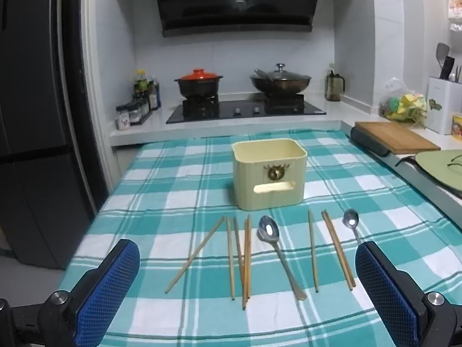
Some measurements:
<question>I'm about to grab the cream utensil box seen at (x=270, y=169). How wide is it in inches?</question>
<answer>Roughly 6.3 inches.</answer>
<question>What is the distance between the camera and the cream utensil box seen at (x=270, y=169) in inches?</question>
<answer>Roughly 21.8 inches.</answer>
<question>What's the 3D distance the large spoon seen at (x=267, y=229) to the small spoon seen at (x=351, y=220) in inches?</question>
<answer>Roughly 7.6 inches.</answer>
